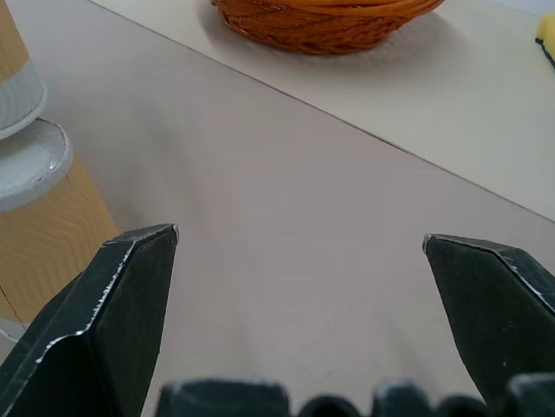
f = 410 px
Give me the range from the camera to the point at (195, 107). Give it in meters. 0.327 m.
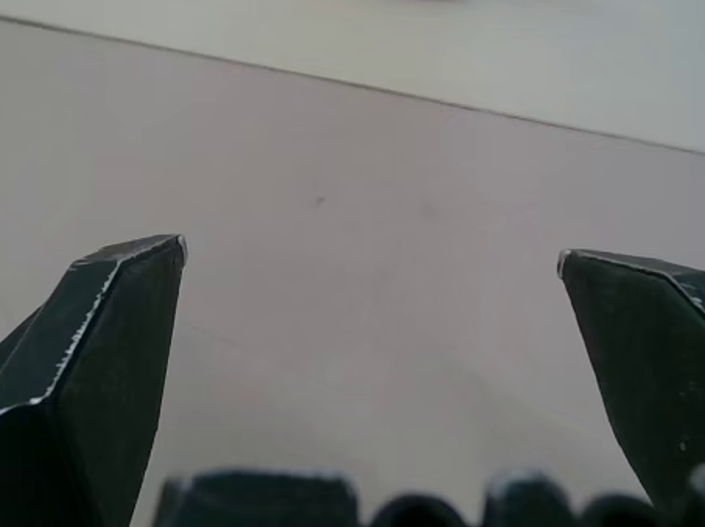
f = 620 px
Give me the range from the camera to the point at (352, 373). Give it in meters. 0.154 m.
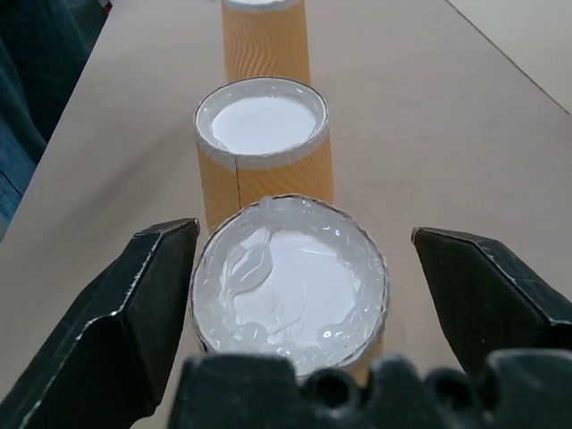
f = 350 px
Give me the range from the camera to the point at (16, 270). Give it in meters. 0.194 m.
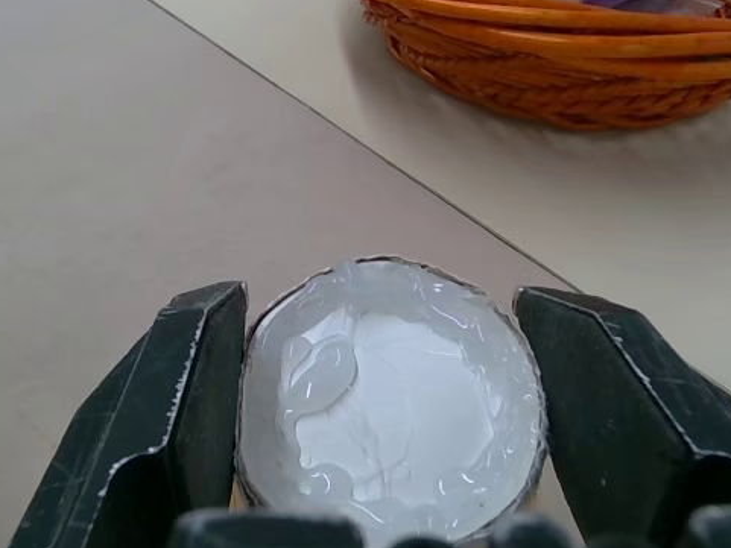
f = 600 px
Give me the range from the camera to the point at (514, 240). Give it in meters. 0.235 m.
